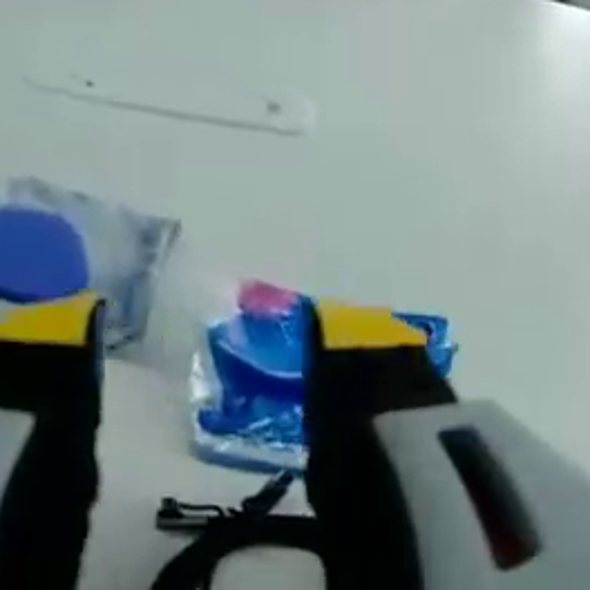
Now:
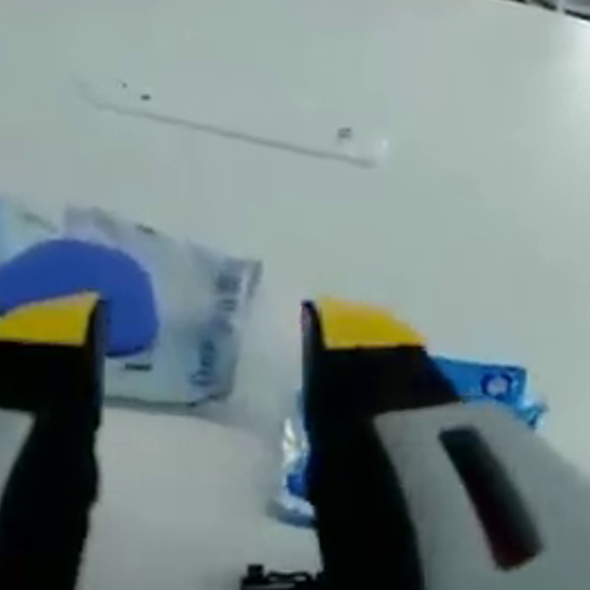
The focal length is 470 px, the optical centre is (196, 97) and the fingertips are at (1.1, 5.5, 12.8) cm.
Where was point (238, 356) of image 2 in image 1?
[154, 300]
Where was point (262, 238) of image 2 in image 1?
[188, 201]
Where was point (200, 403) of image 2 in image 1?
[118, 345]
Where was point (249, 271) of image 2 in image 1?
[169, 228]
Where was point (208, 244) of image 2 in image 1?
[136, 207]
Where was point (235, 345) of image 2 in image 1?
[152, 291]
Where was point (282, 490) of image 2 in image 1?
[193, 425]
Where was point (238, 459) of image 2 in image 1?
[150, 395]
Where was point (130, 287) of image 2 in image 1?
[65, 247]
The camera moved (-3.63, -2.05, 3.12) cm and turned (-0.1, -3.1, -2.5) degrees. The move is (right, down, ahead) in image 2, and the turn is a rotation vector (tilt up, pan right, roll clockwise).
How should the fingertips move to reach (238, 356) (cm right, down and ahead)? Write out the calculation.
In image 1: (154, 300)
Lens distortion: too large to triangulate
Depth by eye ≈ 21.2 cm
Right of the camera ≈ 2.1 cm
Down from the camera ≈ 13.2 cm
From the fingertips = (right, down, depth) - fingertips = (2.1, 13.2, 21.2) - (1.1, 5.5, 12.8) = (1.0, 7.7, 8.4) cm
Between the fingers? no
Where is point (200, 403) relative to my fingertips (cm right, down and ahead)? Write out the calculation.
In image 1: (118, 345)
Lens distortion: too large to triangulate
Depth by eye ≈ 20.1 cm
Right of the camera ≈ 0.2 cm
Down from the camera ≈ 15.5 cm
From the fingertips = (right, down, depth) - fingertips = (0.2, 15.5, 20.1) - (1.1, 5.5, 12.8) = (-0.9, 10.0, 7.3) cm
Between the fingers? no
